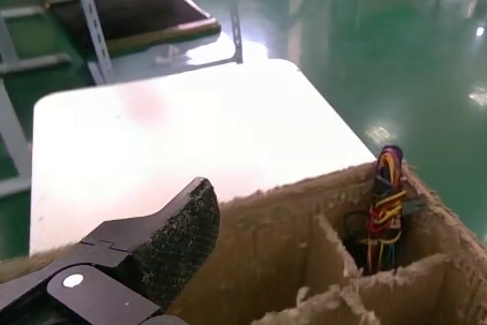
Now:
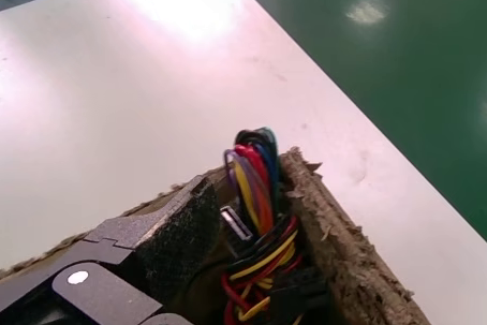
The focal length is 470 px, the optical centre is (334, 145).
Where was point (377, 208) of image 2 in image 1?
hidden
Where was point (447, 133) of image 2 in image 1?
hidden
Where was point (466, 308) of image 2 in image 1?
hidden
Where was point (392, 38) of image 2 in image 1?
[410, 151]
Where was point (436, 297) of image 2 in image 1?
hidden
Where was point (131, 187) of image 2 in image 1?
hidden
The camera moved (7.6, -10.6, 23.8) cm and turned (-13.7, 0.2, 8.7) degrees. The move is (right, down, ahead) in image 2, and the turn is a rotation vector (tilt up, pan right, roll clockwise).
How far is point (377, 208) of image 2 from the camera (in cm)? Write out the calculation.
Same point in image 1: hidden, so can't triangulate
Depth: about 51.0 cm
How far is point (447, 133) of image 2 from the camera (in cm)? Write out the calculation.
Same point in image 1: hidden, so can't triangulate
Depth: about 150.0 cm
